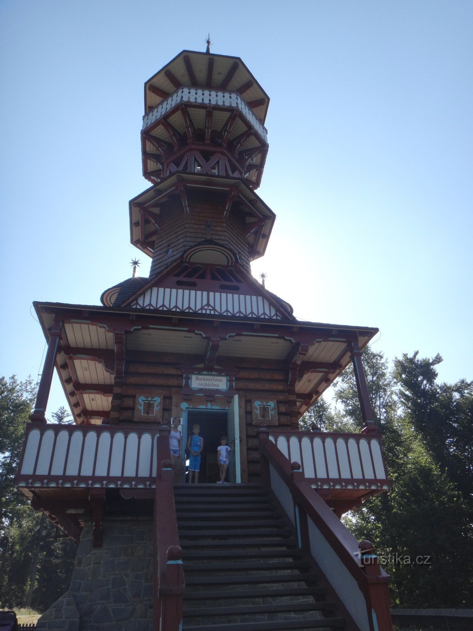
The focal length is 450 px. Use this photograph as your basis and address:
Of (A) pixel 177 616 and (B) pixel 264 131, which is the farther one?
(B) pixel 264 131

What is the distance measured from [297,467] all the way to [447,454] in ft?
75.4

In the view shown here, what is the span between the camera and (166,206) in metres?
15.8

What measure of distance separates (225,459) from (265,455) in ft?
5.12

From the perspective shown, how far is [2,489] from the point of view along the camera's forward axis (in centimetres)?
3111

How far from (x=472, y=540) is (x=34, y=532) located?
37.1 meters

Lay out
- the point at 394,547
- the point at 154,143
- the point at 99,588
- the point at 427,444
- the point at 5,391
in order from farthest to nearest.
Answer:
the point at 5,391, the point at 427,444, the point at 394,547, the point at 154,143, the point at 99,588

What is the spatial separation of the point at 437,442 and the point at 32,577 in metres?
35.5

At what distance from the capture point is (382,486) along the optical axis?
356 inches

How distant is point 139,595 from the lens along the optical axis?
782cm

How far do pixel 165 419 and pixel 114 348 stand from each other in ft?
7.30

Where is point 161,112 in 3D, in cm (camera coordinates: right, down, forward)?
(-280, -753, 1666)

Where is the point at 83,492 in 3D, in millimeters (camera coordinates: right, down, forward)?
(-2861, 3319, 8406)

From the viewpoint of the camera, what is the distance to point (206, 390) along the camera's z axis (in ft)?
35.7

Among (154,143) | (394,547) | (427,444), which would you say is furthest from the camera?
(427,444)

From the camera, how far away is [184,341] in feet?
35.9

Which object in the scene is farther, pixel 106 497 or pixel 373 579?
pixel 106 497

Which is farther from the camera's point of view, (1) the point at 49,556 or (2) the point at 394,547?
(1) the point at 49,556

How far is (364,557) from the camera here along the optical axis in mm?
4617

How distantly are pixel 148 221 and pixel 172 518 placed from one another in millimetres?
12655

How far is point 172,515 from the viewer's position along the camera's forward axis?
5.69 meters

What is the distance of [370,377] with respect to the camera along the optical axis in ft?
98.7

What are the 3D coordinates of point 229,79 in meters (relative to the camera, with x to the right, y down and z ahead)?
(-0.27, -9.26, 17.61)
